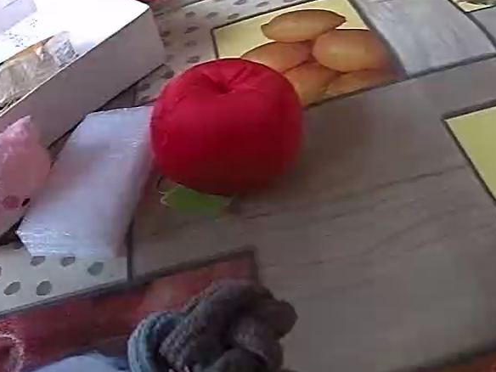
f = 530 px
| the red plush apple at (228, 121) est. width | 0.064 m |
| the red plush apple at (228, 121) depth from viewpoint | 0.205 m |
